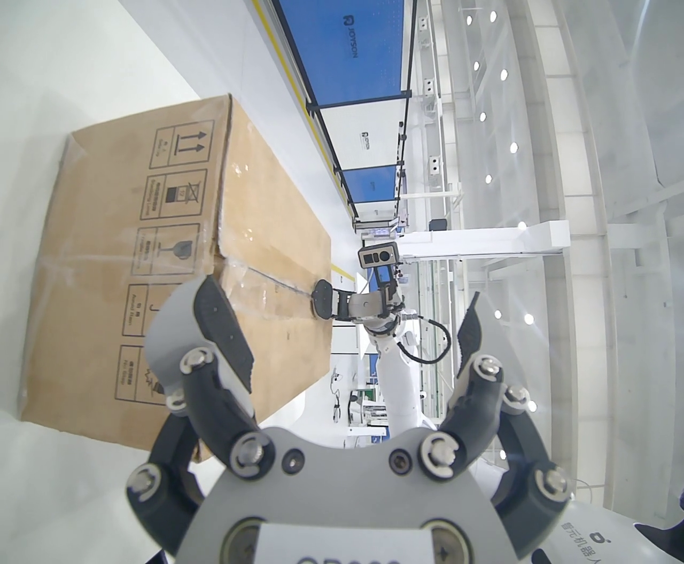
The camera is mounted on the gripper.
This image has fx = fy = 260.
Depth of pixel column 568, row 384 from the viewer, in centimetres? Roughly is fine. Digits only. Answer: 479
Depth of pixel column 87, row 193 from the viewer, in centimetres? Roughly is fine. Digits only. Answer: 18
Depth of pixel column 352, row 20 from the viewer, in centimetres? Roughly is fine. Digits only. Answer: 191
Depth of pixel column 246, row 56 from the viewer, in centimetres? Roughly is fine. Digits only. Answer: 157
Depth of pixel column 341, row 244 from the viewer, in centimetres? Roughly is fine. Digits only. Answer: 465
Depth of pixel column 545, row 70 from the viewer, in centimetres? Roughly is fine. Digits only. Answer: 456
